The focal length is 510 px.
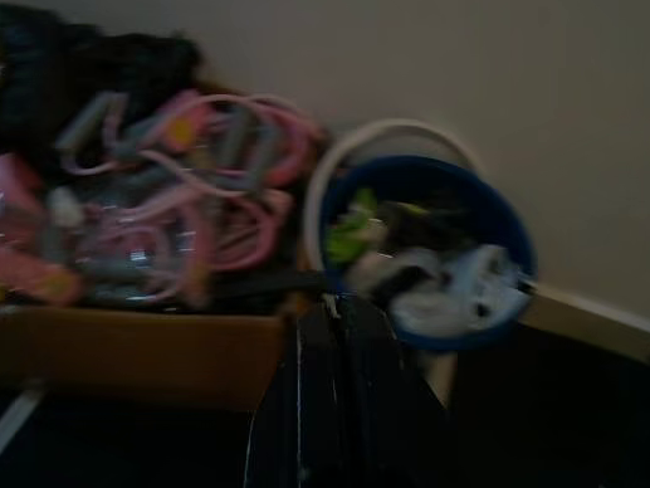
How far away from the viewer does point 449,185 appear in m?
0.782

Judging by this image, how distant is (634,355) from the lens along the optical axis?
0.920 meters

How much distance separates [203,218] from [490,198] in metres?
0.418

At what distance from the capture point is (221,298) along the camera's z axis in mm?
607

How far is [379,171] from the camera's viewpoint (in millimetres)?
764

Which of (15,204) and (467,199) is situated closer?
(15,204)

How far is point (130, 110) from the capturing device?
700mm

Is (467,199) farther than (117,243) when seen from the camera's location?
Yes

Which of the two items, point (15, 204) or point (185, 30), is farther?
point (185, 30)

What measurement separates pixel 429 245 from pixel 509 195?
0.591ft

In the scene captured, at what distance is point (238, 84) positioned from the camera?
825 mm

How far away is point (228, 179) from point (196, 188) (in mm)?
43

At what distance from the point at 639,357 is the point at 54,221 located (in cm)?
95.7

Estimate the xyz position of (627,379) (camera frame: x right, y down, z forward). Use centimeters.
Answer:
(51.5, 23.0, 90.0)

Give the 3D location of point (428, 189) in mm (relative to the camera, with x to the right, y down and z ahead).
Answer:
(157, -84, 794)

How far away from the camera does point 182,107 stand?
64.3cm

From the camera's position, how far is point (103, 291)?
0.591 m

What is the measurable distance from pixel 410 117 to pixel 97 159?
452mm

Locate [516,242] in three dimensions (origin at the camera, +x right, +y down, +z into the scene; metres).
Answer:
(0.276, -0.003, 0.758)

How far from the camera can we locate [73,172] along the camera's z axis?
66.7 cm

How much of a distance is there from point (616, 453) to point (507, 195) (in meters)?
0.452
